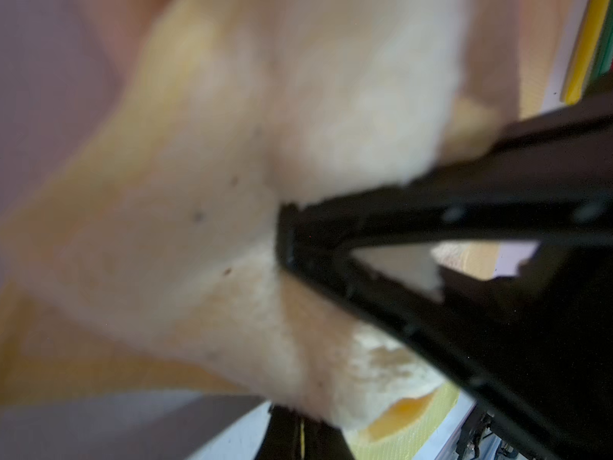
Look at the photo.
> Tell me the distance from the viewpoint to pixel x=554, y=18.
~170 millimetres
> From where this photo was taken, how far away is pixel x=350, y=443?
~127 millimetres
> Depth estimate for pixel x=257, y=406, please.
~91 millimetres
> Pixel x=15, y=91 to pixel x=350, y=443, how far?
~161 millimetres
> quick check: pixel x=171, y=390 or pixel x=15, y=91 closer to cam?
Pixel x=15, y=91
> Check whether the distance from the camera to pixel x=96, y=71 is below 20 millimetres. Return a boolean.
False
> In this picture, how far from the camera is pixel x=302, y=434?
~65 millimetres
